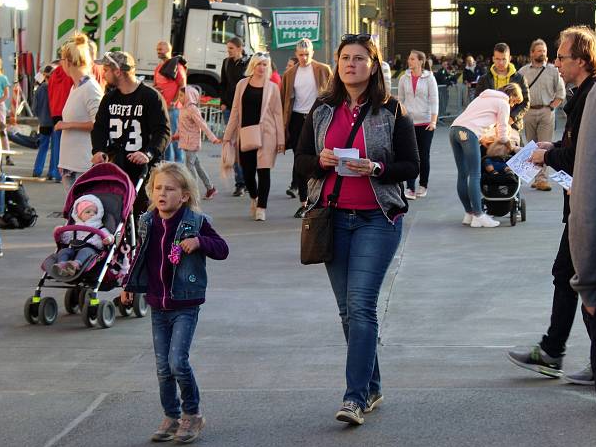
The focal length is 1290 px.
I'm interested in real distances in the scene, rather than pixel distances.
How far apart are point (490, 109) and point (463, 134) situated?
1.21ft

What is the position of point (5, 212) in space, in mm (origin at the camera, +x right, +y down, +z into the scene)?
(-3051, -114, 13421)

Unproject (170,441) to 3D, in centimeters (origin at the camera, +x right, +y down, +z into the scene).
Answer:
(-58, 99, 585)

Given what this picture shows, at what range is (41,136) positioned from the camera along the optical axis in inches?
715

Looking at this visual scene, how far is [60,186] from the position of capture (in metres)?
17.3

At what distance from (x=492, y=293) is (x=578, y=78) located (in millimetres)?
3182

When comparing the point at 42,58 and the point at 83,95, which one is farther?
the point at 42,58

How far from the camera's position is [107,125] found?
919cm

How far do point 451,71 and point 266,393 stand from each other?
140 feet

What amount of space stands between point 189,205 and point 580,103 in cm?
192

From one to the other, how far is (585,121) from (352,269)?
2265 millimetres

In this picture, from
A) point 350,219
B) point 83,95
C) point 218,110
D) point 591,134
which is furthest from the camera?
point 218,110

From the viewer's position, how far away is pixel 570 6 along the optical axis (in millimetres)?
47568

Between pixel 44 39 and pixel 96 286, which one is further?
pixel 44 39

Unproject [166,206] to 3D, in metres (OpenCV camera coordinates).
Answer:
(-0.60, -0.08, 5.91)

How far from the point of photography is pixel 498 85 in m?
15.1

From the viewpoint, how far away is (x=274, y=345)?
788 cm

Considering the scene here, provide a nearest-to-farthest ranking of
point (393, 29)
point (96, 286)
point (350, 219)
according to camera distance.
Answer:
point (350, 219) → point (96, 286) → point (393, 29)

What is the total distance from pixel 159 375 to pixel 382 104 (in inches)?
63.5

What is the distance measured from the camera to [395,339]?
7.97 metres

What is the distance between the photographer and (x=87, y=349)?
789 centimetres

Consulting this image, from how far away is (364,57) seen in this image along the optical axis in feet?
19.6

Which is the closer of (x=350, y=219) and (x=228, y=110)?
(x=350, y=219)
